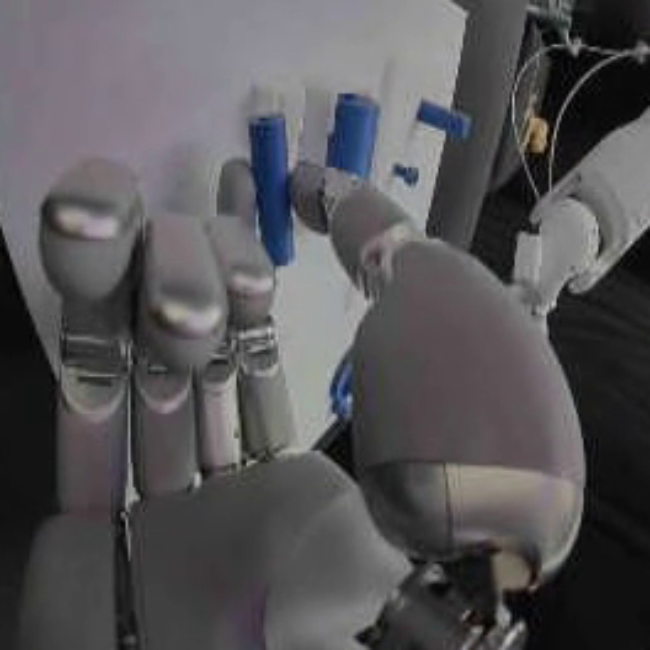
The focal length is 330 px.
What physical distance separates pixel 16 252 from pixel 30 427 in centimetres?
7.1

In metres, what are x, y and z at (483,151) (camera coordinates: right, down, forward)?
(0.289, -0.238, 0.522)

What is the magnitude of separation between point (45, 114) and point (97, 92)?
19 mm

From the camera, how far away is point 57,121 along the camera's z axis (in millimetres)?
76

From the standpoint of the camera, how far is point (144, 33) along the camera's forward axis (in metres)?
0.085

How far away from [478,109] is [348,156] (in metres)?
0.373

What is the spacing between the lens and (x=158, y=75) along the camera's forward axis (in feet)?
0.317

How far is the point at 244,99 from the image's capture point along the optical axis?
0.130 metres

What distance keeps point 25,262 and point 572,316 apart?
6.841 feet

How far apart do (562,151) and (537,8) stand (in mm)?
2223

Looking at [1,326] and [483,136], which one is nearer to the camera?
[1,326]

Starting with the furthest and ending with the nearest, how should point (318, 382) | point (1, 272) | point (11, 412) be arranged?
point (318, 382) > point (11, 412) > point (1, 272)

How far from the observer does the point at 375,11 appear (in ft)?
0.546

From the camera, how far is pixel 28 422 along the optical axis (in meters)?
0.110

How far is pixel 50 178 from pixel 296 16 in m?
0.124

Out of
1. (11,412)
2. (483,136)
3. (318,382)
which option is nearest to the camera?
(11,412)

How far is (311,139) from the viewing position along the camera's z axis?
0.172m

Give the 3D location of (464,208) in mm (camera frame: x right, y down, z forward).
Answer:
(250, -159, 546)

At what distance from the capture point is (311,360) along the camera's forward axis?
0.955ft

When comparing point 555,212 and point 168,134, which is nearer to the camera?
point 168,134

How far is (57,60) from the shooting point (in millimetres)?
67

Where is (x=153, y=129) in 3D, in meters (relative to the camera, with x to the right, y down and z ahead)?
(-0.064, -0.058, 0.105)
